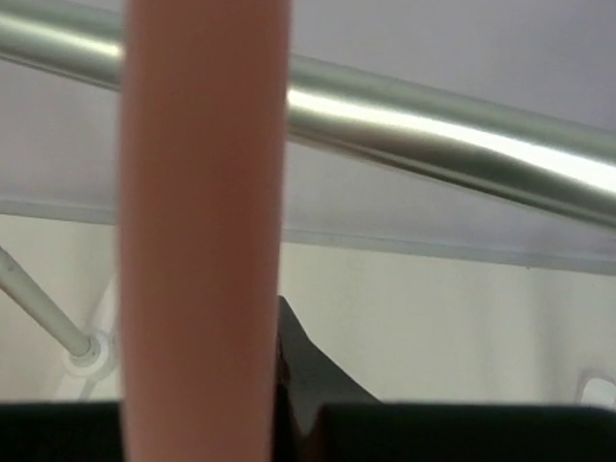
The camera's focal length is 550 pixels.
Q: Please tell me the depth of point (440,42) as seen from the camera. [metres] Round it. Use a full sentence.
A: Point (440,42) has a depth from the camera of 0.44 metres.
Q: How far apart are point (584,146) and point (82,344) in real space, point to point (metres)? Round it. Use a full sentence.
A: From point (584,146) to point (82,344) it is 0.56 metres.
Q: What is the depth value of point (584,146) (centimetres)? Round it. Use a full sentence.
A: The distance from the camera to point (584,146) is 11 centimetres.
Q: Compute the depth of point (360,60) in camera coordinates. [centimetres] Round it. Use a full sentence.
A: The distance between the lens and point (360,60) is 46 centimetres.
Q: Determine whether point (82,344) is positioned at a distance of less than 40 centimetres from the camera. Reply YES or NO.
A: NO
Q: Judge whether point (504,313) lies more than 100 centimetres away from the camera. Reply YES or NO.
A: NO
